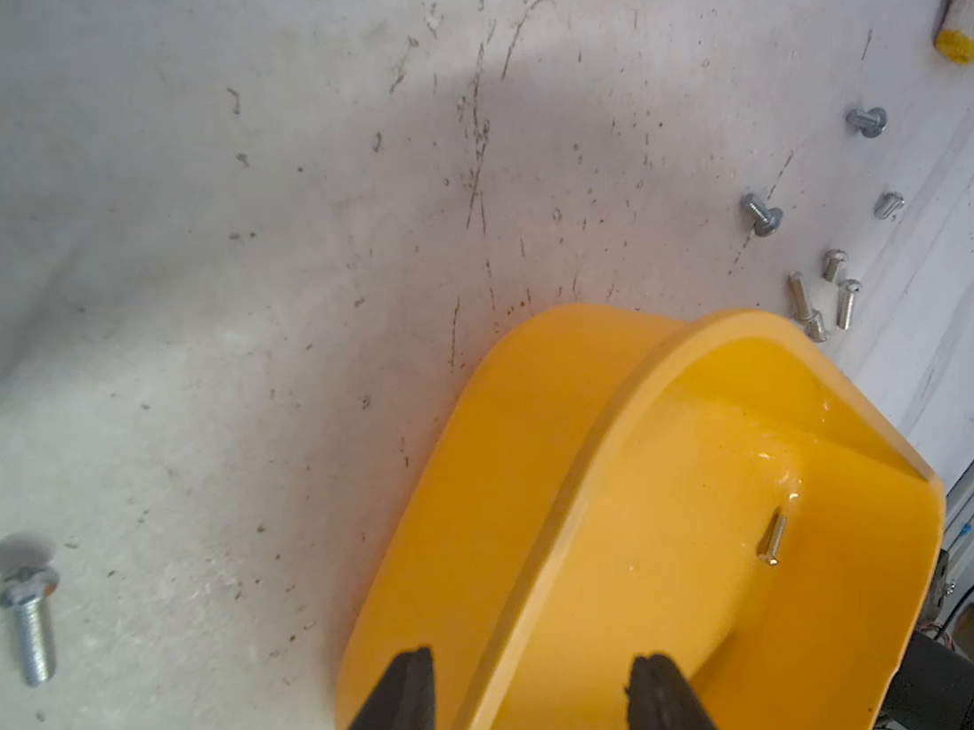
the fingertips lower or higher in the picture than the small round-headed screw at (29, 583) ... lower
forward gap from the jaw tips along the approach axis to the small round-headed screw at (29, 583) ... 2 centimetres
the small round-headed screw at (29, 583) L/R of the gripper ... left
